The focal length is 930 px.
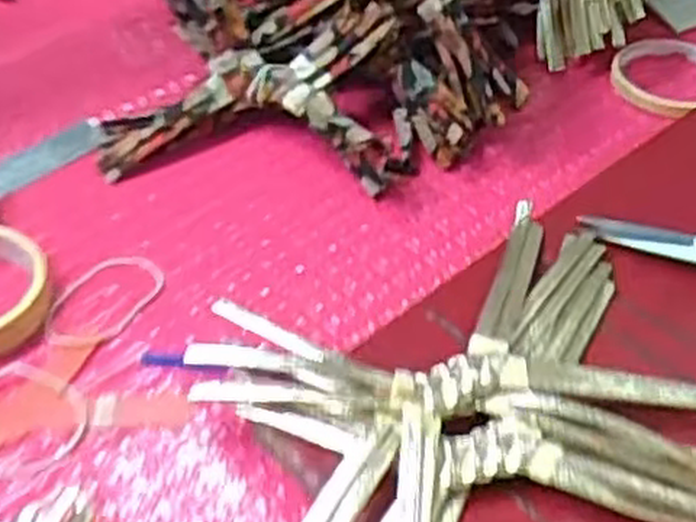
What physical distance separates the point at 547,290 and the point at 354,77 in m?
0.21

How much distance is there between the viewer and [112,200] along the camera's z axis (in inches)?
23.90

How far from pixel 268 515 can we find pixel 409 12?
0.35 m

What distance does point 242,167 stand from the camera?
0.63 meters

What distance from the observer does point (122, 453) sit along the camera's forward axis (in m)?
0.48

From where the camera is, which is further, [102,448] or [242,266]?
[242,266]

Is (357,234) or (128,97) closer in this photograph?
(357,234)

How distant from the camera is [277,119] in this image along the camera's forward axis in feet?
2.12

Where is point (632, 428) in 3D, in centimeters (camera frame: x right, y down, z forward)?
(13.7, 8.1, 43.9)

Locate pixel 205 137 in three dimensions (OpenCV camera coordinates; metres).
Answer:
(-0.096, -0.083, 0.642)

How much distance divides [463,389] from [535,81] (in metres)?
0.34

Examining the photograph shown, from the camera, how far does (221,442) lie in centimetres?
48.0

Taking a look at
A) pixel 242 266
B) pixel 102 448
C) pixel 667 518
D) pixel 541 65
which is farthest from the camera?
pixel 541 65

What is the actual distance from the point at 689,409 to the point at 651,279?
0.10 meters

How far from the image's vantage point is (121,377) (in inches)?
19.99

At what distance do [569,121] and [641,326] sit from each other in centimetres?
22.6

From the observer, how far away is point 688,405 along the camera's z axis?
456 mm

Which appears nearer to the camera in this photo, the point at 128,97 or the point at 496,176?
the point at 496,176

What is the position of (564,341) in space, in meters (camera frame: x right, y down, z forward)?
(0.117, 0.043, 0.494)

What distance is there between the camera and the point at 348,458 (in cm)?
44.2

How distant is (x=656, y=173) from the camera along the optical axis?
1.956 ft

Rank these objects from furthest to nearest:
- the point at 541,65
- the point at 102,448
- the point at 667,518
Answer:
the point at 541,65 > the point at 102,448 > the point at 667,518

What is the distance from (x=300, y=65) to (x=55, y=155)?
0.18 m
